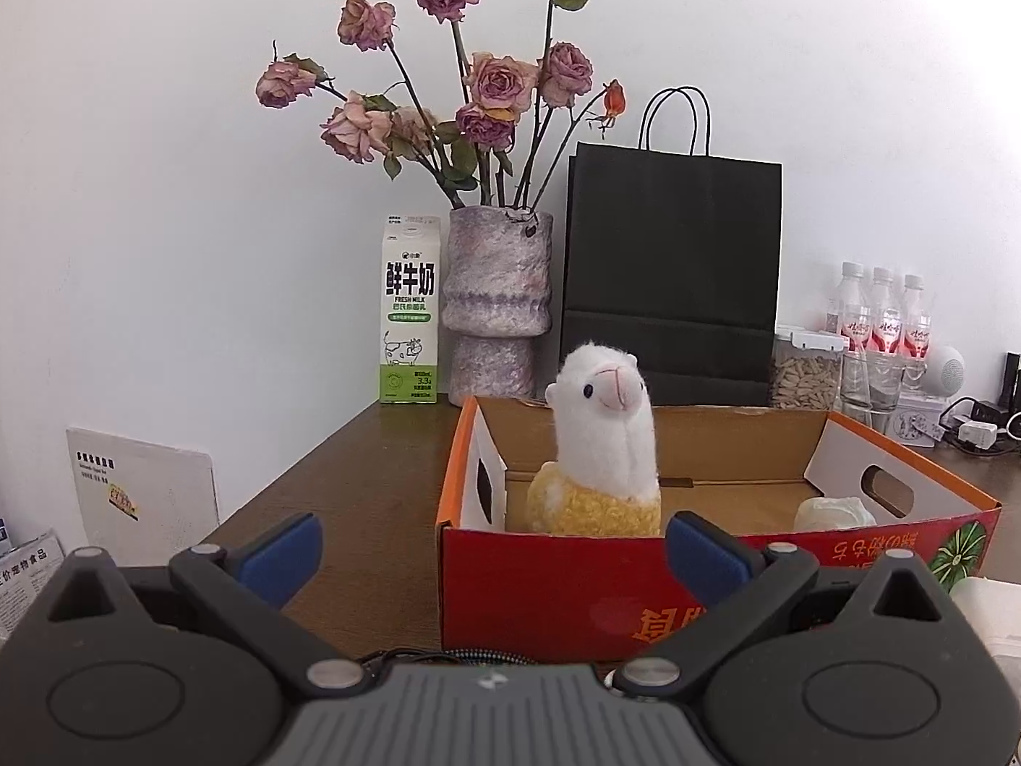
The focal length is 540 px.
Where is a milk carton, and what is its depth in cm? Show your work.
Position in the image: (411, 315)
Opposite edges: (381, 309), (438, 310)
Span in the image = √((438 - 381)² + (310 - 309)²) = 57 px
Actual span ≈ 7.0 cm
Depth = focal length · actual span / span in the image = 540 · 7.0 / 57 = 66.3 cm
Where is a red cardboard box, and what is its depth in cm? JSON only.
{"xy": [572, 594], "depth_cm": 21.3}
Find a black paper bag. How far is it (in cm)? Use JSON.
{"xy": [673, 290], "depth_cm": 59.3}
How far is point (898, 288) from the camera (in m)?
0.629
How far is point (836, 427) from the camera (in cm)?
41.1
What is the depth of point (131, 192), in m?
0.767
